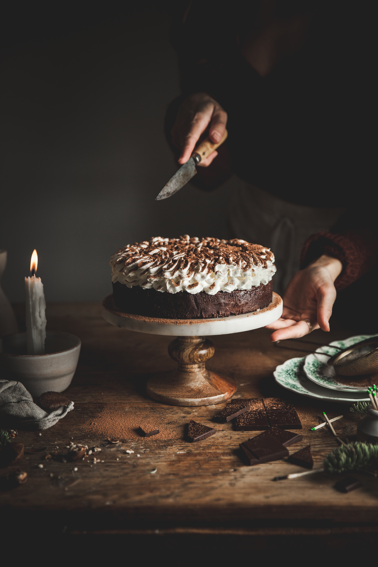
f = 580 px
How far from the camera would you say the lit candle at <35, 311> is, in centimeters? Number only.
78.2
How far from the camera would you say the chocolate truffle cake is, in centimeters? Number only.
73.8
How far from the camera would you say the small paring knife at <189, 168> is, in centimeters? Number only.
87.7
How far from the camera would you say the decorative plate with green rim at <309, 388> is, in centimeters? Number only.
78.7
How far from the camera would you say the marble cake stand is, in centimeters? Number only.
79.5
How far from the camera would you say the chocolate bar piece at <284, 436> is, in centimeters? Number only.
68.1
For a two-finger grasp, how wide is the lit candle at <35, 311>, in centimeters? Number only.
2.4
